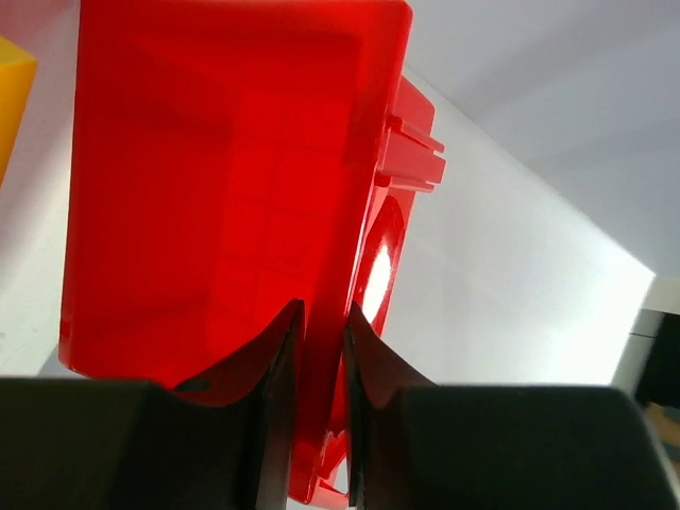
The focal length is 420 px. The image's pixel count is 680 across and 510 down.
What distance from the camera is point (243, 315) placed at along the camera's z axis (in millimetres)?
205

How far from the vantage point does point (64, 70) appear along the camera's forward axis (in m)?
0.159

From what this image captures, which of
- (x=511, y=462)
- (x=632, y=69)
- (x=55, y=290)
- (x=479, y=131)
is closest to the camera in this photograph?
(x=511, y=462)

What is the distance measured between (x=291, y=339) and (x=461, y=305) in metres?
0.711

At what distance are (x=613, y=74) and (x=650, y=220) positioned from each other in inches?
15.00

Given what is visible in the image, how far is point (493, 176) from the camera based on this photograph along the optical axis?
0.794 m

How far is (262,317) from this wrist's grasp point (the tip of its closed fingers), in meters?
0.065

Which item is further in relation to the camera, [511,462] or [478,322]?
[478,322]

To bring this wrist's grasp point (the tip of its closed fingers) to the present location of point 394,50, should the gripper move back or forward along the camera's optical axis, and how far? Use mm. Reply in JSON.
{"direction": "back", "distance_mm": 47}

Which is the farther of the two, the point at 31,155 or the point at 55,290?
the point at 55,290

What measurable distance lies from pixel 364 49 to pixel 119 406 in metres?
0.101

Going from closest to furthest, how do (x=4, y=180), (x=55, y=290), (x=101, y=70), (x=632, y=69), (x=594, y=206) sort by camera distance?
(x=101, y=70)
(x=4, y=180)
(x=55, y=290)
(x=632, y=69)
(x=594, y=206)

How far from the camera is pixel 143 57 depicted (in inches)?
5.83

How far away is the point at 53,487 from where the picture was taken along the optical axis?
0.029m

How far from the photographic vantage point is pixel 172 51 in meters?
0.153

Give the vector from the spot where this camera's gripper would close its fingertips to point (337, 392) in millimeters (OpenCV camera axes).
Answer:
(5, 22, -27)

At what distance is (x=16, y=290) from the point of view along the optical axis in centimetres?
25.4

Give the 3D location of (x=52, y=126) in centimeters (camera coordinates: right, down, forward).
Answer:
(-12.4, -5.8, 17.7)

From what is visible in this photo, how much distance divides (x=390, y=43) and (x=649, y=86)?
0.601 metres

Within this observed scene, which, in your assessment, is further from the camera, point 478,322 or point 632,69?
point 478,322

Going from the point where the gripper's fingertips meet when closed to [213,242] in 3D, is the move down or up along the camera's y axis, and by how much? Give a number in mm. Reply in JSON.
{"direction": "up", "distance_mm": 25}

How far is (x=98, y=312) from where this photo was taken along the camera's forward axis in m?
0.165

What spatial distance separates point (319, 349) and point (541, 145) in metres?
0.757

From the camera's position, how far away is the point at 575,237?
0.883 metres

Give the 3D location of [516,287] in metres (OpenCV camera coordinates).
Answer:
(0.351, 0.052, 0.825)

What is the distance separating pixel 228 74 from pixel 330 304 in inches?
4.35

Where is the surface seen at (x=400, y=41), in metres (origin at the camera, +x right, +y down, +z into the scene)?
(0.015, -0.054, 0.103)
